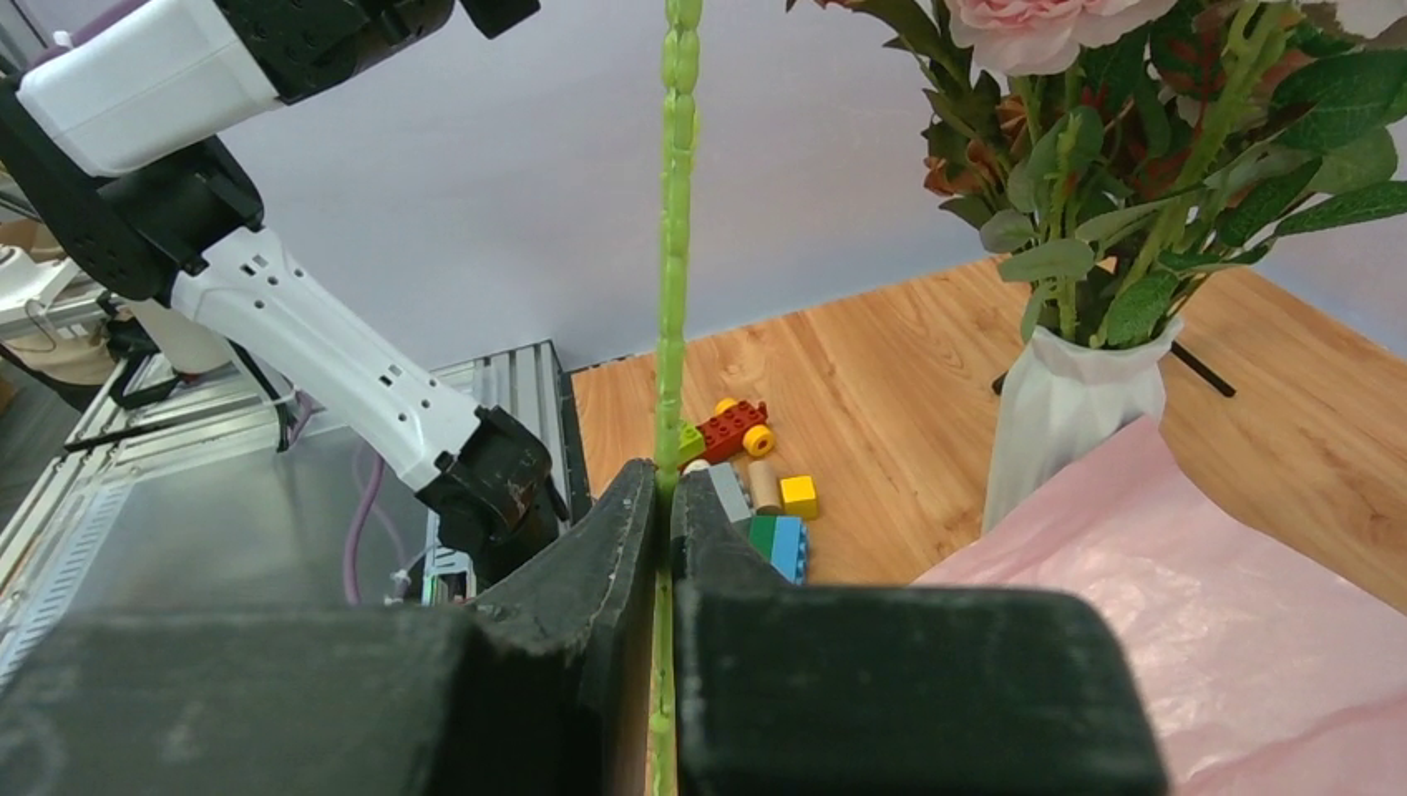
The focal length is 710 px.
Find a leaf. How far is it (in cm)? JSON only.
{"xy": [1062, 257], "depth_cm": 27.6}
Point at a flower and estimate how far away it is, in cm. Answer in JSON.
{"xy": [1027, 33], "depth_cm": 21.3}
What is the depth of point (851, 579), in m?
0.54
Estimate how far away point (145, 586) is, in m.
0.65
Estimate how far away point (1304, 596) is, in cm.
35.4
